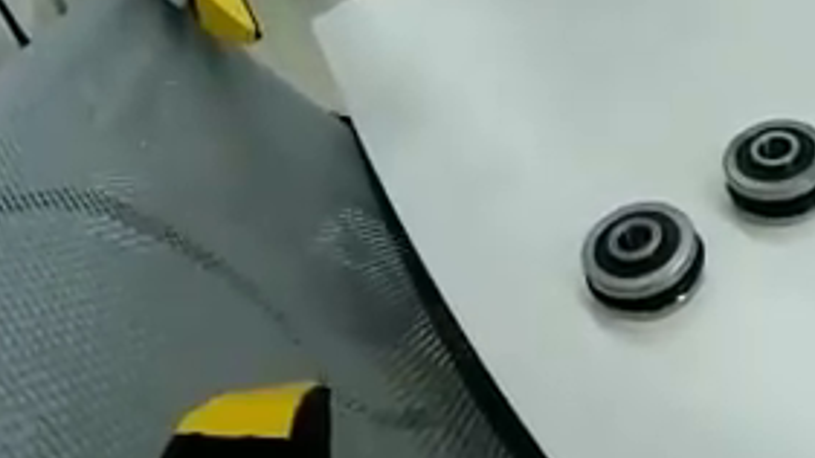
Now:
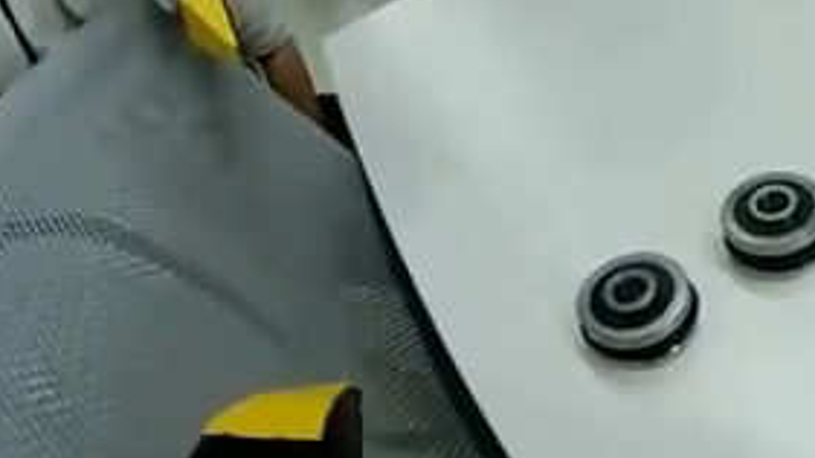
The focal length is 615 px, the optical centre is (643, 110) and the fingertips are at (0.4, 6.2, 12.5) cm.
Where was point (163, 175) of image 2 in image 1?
[160, 150]
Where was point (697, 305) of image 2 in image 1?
[702, 253]
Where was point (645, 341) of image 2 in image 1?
[650, 290]
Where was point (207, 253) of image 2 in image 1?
[203, 226]
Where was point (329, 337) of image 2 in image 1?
[325, 309]
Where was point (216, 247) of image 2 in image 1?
[211, 221]
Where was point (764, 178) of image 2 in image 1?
[765, 125]
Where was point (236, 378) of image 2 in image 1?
[233, 348]
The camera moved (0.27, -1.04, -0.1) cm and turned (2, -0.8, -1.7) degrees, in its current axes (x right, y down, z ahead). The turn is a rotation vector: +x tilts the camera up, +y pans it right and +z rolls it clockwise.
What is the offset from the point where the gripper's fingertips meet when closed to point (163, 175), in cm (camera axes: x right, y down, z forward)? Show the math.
In image 1: (160, 150)
Lens distortion: too large to triangulate
Estimated depth ≈ 19.6 cm
Right of the camera ≈ -19.8 cm
Down from the camera ≈ 2.7 cm
Offset = (right, down, depth) − fingertips = (-19.8, 2.7, 19.6) − (0.4, 6.2, 12.5) = (-20.2, -3.5, 7.1) cm
Is that point where the fingertips would close? no
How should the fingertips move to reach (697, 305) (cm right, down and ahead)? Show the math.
In image 1: (702, 253)
Lens distortion: too large to triangulate
Estimated depth ≈ 21.5 cm
Right of the camera ≈ 1.9 cm
Down from the camera ≈ 7.1 cm
Offset = (right, down, depth) − fingertips = (1.9, 7.1, 21.5) − (0.4, 6.2, 12.5) = (1.5, 0.9, 9.0) cm
Is that point where the fingertips would close? no
